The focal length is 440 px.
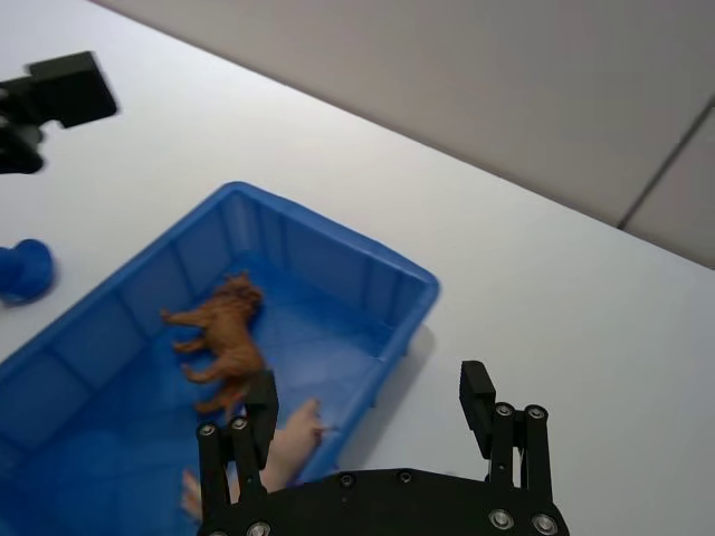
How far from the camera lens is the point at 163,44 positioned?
2.031 feet

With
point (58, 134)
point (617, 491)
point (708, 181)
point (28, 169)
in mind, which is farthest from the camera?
point (58, 134)

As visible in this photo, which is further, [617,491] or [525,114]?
[525,114]

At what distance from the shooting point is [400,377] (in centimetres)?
31.8

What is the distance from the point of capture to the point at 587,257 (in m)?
0.398

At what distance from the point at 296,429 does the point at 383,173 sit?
11.23 inches

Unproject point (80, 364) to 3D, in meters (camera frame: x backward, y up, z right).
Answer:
(-0.271, -0.060, -0.171)

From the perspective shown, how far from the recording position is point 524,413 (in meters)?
0.147

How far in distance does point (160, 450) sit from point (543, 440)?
0.773 ft

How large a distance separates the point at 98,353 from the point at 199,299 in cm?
8.2

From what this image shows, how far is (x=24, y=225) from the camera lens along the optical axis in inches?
15.62

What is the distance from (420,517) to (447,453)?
0.649ft

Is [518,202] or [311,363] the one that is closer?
[311,363]

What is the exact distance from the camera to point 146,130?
0.500 meters

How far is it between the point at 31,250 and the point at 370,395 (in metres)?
0.297

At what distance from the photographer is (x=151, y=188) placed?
0.441 m

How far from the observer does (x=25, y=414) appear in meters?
0.251

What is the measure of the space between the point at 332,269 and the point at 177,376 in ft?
0.435

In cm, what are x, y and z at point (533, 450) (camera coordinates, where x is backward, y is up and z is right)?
(-13.7, -5.7, 5.6)

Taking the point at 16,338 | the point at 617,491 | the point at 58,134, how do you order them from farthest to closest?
the point at 58,134 > the point at 16,338 > the point at 617,491

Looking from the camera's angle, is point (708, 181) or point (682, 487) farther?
point (708, 181)

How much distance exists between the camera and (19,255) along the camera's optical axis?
0.336m

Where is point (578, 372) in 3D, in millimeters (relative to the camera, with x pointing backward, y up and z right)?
(-327, -78, 167)
